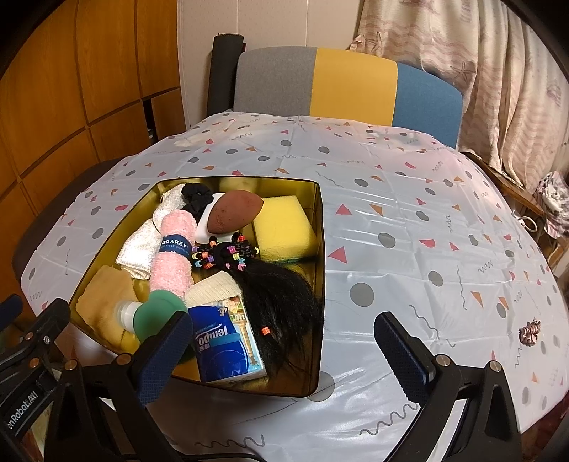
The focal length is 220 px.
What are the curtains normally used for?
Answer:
They cover a window to block light and give privacy.
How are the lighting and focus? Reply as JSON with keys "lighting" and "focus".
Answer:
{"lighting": "bright", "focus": "sharp"}
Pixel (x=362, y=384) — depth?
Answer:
171 mm
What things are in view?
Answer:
Metal bin of soft items, blue packet, patterned table cover, padded headboard, curtains, wooden cupboards, gripper arms
